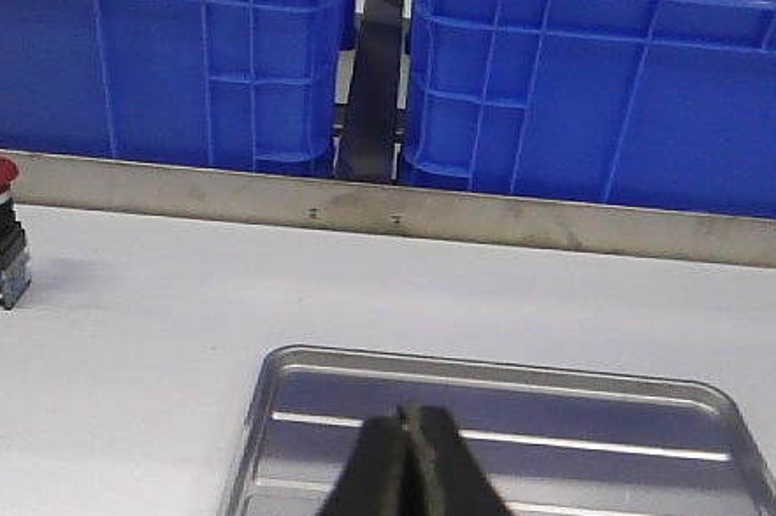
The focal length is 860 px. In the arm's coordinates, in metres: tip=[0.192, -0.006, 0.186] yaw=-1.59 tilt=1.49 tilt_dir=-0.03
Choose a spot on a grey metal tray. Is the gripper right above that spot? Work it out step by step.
Grey metal tray: at (639, 481)
Where the gripper would land: below the image
Offset right in the image ≈ 0.114 m
Offset up in the image ≈ 0.214 m
Image right, in the arm's axes = (cos(yaw), sin(yaw)) = (cos(-1.59), sin(-1.59)) = (-0.019, -1.000)
Image up, in the arm's axes = (-sin(yaw), cos(yaw)) = (1.000, -0.019)
Move = offset right × image right + offset up × image up = 0.114 × (-0.019, -1.000) + 0.214 × (1.000, -0.019) = (0.212, -0.118) m
New position = tip + move = (0.192, -0.006) + (0.212, -0.118) = (0.404, -0.124) m
Length of the move = √(0.212² + (-0.118)²) = 0.243 m
Lined up (within 0.02 m)? 0.243 ≥ 0.02, so no
